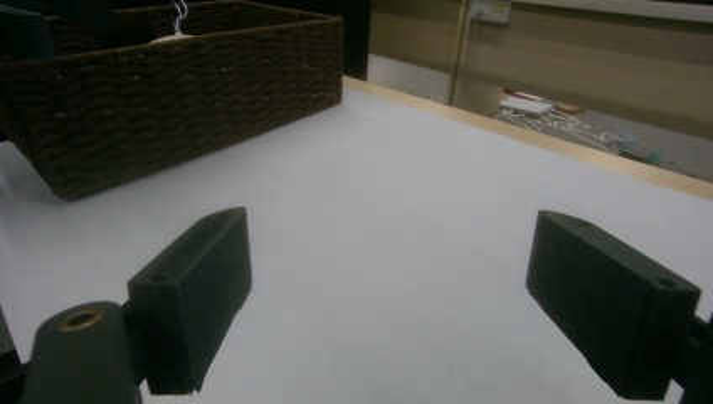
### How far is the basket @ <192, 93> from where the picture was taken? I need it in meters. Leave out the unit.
0.379

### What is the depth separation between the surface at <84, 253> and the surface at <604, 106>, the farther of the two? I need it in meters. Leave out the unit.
1.169

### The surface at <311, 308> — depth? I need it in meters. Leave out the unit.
0.246

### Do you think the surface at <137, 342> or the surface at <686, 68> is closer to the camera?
surface at <137, 342>

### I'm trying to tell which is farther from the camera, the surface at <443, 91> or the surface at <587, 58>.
surface at <443, 91>

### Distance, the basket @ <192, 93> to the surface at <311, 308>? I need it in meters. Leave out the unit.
0.267

